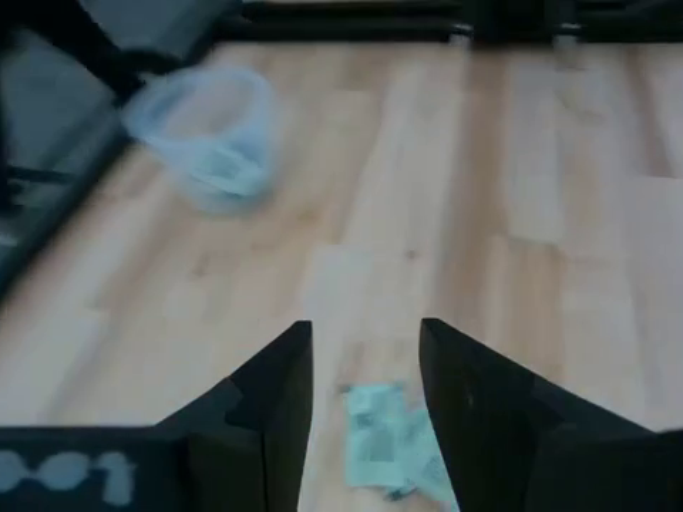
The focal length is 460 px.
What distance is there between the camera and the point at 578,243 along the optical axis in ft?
1.067

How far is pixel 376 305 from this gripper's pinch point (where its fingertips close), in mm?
202

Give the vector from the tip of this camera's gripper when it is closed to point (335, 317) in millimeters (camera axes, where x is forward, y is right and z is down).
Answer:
(199, -12, 21)

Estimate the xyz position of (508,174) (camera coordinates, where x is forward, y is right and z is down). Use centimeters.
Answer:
(38.0, 13.6, -6.7)

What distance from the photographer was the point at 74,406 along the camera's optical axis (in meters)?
0.286

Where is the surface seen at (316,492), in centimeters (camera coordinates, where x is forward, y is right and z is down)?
(23.8, -1.3, 12.4)

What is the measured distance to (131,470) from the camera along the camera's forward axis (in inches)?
1.36

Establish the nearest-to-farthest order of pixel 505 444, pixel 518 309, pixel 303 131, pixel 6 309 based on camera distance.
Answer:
pixel 505 444 < pixel 518 309 < pixel 6 309 < pixel 303 131

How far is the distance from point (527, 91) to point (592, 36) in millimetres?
120

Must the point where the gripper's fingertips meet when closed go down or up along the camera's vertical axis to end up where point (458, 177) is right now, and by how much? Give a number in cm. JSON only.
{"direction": "up", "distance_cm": 8.6}

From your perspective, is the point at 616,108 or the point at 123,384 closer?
the point at 123,384

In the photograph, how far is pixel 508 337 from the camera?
0.285m

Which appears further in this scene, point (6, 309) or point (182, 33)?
point (182, 33)

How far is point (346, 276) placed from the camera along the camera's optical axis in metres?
0.331

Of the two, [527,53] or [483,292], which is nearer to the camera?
[483,292]

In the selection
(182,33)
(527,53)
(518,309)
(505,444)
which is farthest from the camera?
(182,33)

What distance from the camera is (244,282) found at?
0.337 m

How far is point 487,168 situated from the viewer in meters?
0.387

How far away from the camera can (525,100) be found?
442 millimetres

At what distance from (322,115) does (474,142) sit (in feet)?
0.504

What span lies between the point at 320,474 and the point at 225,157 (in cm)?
21.9

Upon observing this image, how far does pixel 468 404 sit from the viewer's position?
7.9 centimetres

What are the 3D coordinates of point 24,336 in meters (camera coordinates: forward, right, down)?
(0.326, -0.231, 0.059)

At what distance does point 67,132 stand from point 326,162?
0.296 m

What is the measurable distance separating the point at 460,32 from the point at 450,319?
14.22 inches

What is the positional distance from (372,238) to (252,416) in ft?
0.964

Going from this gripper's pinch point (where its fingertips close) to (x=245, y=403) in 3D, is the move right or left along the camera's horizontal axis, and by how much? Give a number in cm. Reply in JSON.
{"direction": "left", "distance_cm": 2.1}
